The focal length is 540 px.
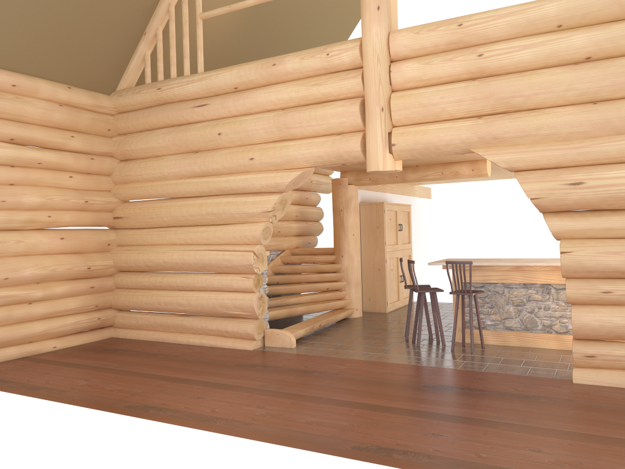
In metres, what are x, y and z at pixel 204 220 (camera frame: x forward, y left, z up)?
(8.97, 1.79, 0.23)

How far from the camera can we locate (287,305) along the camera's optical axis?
33.5ft

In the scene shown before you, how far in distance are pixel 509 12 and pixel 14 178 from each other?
736 cm

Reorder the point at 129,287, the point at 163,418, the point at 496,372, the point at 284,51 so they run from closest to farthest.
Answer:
1. the point at 163,418
2. the point at 496,372
3. the point at 129,287
4. the point at 284,51

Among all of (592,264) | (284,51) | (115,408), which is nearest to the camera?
(115,408)

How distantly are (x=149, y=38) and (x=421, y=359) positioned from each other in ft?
23.3

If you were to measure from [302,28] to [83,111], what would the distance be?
561 cm

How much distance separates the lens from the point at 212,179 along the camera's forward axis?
28.8 feet

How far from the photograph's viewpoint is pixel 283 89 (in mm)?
8132

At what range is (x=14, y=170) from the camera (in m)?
8.26

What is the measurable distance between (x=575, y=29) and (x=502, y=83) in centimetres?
98

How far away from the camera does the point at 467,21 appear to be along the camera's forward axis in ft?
22.2

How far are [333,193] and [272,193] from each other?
3.17 meters

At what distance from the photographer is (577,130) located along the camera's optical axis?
619 cm

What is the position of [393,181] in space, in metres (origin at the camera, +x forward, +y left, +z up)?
(10.83, -1.63, 1.06)

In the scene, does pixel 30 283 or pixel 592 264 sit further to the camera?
pixel 30 283

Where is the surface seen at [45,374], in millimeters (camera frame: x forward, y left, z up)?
(7263, 3583, -1871)

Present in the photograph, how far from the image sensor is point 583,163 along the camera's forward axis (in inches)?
246

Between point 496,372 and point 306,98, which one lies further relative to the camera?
point 306,98

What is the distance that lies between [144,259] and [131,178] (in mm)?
1484

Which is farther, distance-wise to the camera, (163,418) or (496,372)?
(496,372)

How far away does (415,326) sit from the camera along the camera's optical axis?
28.1ft

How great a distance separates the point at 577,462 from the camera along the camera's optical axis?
4086 millimetres
